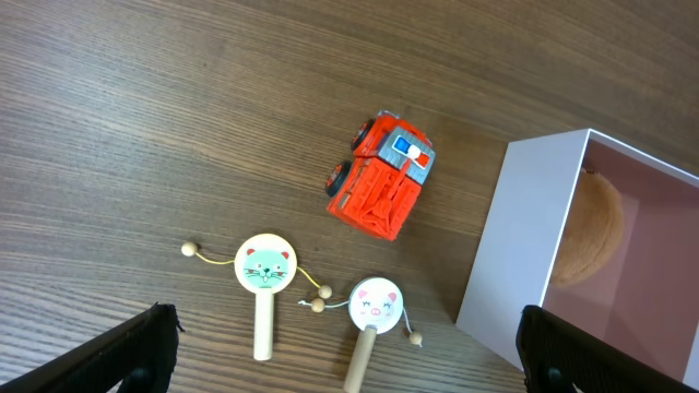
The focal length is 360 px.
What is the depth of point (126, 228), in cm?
27.4
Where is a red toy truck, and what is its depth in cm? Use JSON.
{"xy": [372, 186], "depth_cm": 25.0}
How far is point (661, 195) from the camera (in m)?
0.357
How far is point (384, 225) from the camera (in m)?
0.253
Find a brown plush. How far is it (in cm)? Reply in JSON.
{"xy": [593, 230], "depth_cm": 29.3}
